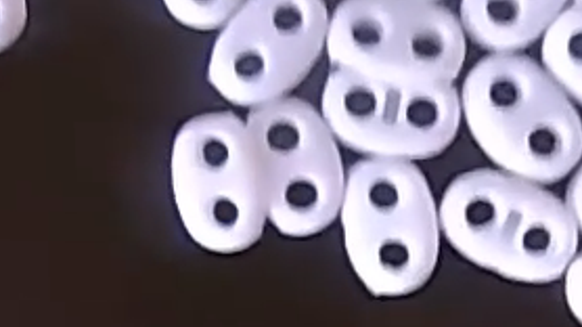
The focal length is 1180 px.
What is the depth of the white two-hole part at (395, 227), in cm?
19.5
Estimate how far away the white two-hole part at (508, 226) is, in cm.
19.3
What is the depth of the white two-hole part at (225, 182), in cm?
19.6
